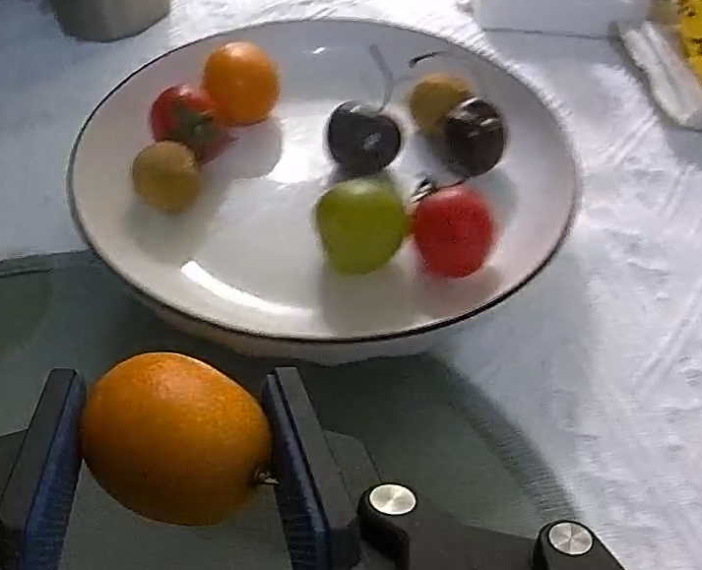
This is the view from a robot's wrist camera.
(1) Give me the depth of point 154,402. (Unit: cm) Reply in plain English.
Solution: I'd estimate 9.9 cm.
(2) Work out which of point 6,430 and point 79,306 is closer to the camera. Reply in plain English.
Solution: Going with point 6,430.
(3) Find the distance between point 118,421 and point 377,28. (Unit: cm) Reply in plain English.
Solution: Roughly 21.6 cm in a straight line.
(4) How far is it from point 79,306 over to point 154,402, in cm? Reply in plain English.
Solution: My estimate is 10.6 cm.
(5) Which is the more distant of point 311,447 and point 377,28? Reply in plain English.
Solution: Point 377,28 is further.
